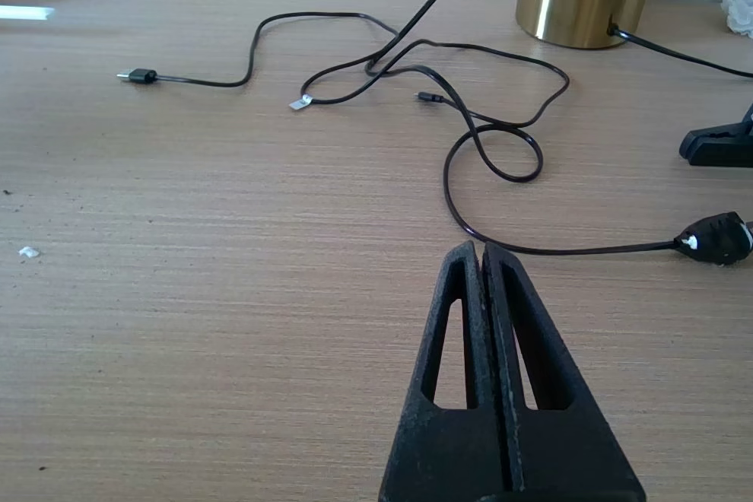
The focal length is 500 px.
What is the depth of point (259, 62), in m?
0.434
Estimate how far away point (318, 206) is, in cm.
33.1
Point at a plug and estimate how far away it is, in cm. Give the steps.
Position in the image: (719, 240)
Opposite edges: (708, 216), (731, 263)
Apparent span = √((731 - 708)² + (263 - 216)²) = 52 px
True span ≈ 3.2 cm
Depth = focal length × true span / apparent span = 500 × 3.2 / 52 = 30.8 cm
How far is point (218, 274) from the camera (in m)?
0.294
